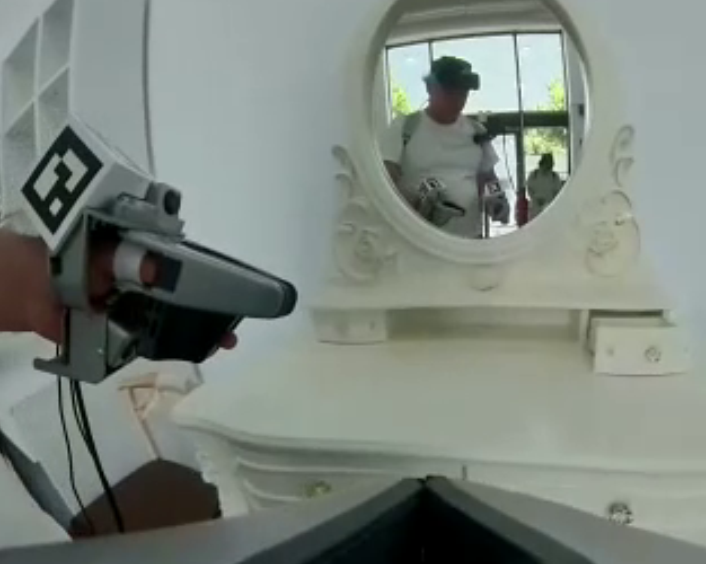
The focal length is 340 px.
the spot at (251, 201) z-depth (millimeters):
916
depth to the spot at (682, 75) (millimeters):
434
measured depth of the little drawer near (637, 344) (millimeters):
395
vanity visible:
Y.
